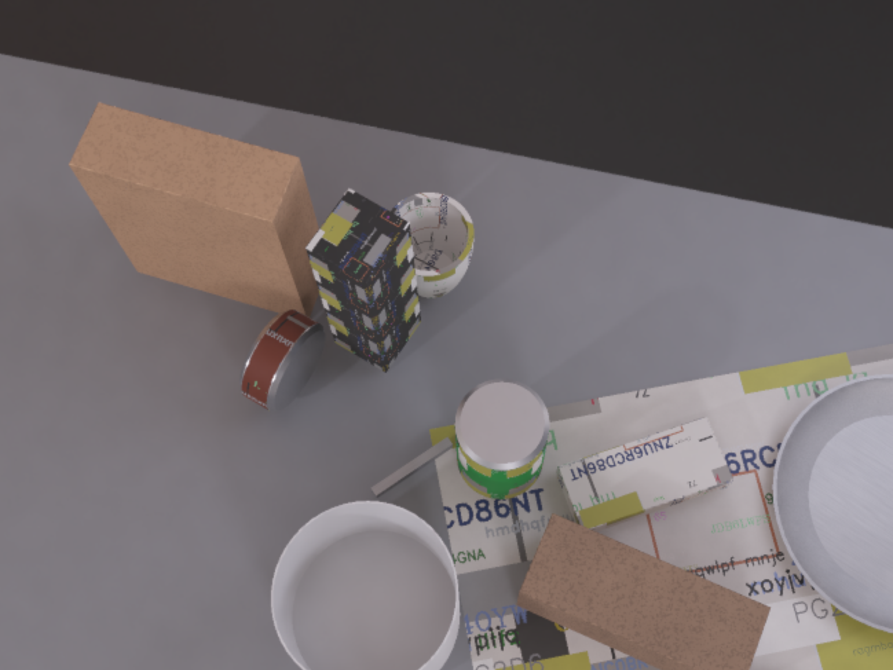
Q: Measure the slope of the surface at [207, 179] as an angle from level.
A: approx. 0 degrees
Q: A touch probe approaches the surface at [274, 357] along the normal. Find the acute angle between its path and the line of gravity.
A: approx. 14 degrees
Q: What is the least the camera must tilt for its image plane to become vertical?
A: approx. 70 degrees
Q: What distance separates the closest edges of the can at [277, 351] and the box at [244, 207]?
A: approx. 0.9cm
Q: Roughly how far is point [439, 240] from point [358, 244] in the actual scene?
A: approx. 21.8cm
